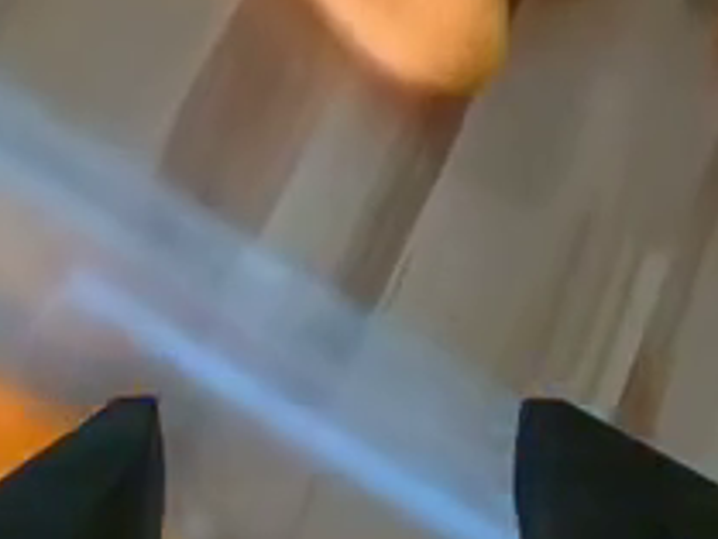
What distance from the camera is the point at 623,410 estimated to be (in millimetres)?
386

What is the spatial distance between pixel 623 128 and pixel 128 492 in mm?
356

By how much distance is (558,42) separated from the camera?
0.415 m

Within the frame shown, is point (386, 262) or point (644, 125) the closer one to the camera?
point (386, 262)

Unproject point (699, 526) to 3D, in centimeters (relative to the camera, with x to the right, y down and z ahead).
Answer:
(2.3, 1.8, 7.9)

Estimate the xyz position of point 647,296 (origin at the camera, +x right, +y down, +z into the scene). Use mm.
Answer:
(99, 9, 400)

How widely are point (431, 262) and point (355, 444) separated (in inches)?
2.65

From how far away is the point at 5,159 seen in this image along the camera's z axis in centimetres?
34.5

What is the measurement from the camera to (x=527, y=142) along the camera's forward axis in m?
0.401

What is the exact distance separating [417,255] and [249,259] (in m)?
0.058

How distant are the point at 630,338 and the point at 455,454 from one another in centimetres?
7.8

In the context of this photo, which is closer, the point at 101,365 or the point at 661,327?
the point at 101,365

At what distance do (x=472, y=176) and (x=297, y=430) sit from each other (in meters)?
0.109

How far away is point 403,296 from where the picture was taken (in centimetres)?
37.3

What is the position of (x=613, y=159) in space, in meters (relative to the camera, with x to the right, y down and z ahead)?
(0.090, -0.040, 0.410)

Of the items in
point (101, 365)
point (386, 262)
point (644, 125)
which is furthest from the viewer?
point (644, 125)

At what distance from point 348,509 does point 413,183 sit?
0.112 meters

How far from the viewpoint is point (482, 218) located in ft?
1.275

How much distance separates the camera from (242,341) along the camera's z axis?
0.353 m

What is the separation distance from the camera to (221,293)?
355mm

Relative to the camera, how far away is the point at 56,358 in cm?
33.4

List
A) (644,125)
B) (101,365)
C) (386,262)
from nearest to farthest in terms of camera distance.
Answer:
(101,365), (386,262), (644,125)
